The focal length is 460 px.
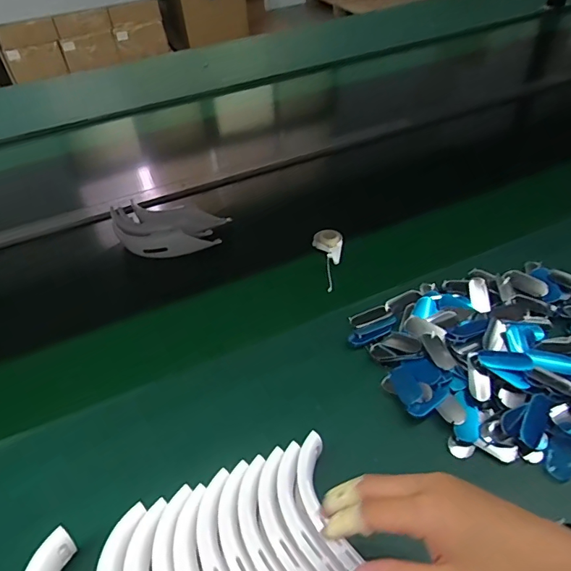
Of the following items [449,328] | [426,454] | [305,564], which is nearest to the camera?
[305,564]

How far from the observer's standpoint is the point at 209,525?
394 mm

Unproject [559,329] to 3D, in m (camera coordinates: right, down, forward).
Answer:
(0.331, 0.053, 0.553)

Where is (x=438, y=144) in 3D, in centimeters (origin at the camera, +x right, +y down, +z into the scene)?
(41.9, -38.8, 125.2)

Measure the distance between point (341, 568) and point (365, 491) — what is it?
102mm

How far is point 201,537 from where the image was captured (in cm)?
38.9

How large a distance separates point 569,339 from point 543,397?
0.342ft

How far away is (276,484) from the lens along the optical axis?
0.42 metres

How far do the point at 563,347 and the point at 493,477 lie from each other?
18.0 cm

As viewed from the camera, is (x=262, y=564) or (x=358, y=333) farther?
(x=358, y=333)

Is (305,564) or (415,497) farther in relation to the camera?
(305,564)

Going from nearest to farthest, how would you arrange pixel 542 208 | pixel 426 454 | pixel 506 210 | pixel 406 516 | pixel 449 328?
pixel 406 516
pixel 426 454
pixel 449 328
pixel 542 208
pixel 506 210

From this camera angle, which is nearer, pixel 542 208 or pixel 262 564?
pixel 262 564

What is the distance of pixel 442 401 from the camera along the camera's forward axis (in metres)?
0.49

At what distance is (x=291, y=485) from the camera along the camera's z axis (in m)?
0.41

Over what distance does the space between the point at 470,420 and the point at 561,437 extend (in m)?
0.09

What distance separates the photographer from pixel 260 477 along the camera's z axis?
1.389ft

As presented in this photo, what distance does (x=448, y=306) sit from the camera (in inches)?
22.62

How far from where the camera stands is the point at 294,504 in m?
0.40

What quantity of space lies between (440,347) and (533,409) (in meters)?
0.11

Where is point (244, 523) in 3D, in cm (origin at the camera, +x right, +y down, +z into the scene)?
(-3.5, 20.4, 39.4)

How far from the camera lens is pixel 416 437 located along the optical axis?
1.585 feet

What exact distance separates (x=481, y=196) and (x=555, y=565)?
3.199ft
